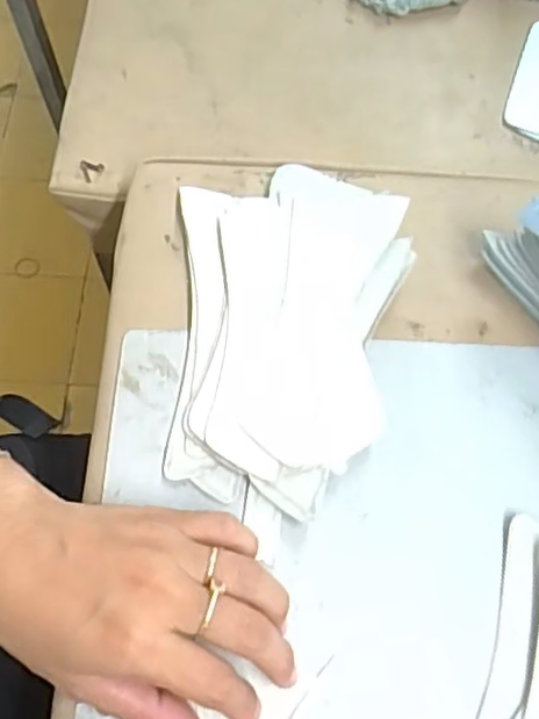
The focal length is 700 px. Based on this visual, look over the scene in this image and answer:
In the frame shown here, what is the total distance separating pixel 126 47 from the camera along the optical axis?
49.0 cm

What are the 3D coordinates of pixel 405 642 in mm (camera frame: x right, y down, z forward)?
(63, 131, 328)

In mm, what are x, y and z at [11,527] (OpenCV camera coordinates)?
(-108, 70, 298)

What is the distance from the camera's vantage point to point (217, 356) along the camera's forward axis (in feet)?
1.213

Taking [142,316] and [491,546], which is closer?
[491,546]

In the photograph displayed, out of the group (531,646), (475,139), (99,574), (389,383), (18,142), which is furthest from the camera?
(18,142)

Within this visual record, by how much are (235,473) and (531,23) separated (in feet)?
1.329

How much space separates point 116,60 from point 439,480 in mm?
355

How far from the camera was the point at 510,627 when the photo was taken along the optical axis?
0.329m

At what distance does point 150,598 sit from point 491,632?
6.34 inches

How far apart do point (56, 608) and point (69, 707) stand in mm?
71

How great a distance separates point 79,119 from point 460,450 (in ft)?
1.062

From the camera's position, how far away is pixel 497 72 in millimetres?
501

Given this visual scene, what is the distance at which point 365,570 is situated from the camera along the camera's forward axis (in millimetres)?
342

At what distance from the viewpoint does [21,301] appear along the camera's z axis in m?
1.230

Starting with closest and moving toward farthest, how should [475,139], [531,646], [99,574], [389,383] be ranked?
[99,574] < [531,646] < [389,383] < [475,139]

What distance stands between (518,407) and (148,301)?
208 mm

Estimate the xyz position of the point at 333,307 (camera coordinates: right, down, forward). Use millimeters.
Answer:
(34, -28, 373)

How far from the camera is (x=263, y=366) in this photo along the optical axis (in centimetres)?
36.2

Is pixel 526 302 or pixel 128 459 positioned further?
pixel 526 302

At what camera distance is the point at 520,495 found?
0.356 meters

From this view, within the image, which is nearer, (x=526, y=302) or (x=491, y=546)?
(x=491, y=546)

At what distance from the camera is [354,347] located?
370 millimetres
